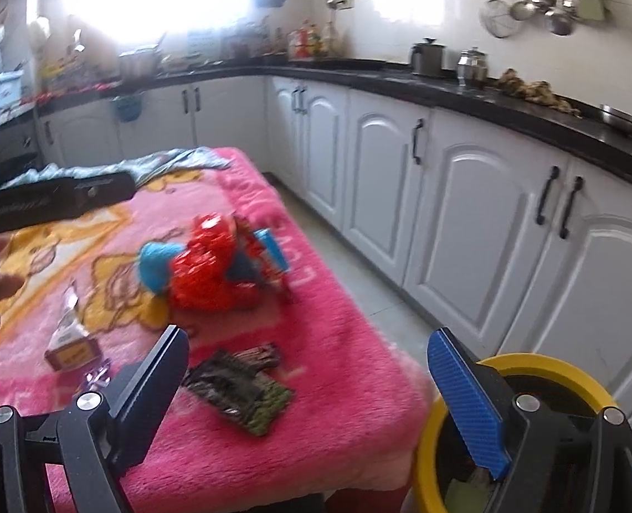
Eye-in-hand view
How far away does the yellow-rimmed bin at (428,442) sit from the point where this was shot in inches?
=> 10.7
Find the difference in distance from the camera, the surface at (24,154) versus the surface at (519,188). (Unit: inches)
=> 22.1
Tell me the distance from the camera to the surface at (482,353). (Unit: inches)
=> 32.6
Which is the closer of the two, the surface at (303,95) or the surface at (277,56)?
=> surface at (303,95)
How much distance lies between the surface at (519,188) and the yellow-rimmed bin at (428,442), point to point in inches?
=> 22.4
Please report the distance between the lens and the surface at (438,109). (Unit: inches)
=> 29.8
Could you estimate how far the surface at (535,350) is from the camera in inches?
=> 25.8
